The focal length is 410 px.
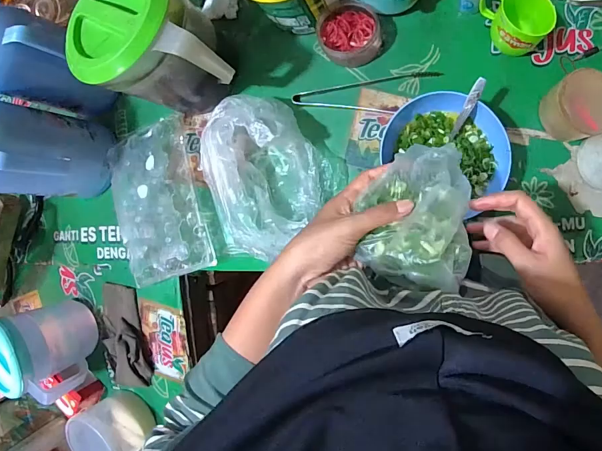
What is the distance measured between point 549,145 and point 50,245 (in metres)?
0.915

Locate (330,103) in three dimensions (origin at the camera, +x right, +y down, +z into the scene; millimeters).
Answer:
(39, -179, 587)

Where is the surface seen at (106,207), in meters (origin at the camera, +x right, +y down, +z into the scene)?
(-0.353, -0.033, 0.681)

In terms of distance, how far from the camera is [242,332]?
1.226 feet

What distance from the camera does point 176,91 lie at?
0.584m

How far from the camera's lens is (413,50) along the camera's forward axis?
557 millimetres

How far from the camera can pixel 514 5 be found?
48.0 centimetres

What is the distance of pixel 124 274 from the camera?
677 mm

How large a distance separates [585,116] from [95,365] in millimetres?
924

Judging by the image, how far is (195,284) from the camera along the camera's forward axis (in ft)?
2.257

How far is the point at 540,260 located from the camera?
31.2 cm

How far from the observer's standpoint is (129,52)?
39.2 cm

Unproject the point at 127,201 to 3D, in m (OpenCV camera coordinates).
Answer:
(-0.284, -0.038, 0.625)

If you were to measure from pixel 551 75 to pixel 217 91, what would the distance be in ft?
1.713

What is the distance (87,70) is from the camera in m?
0.412

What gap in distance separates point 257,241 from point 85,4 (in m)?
0.384
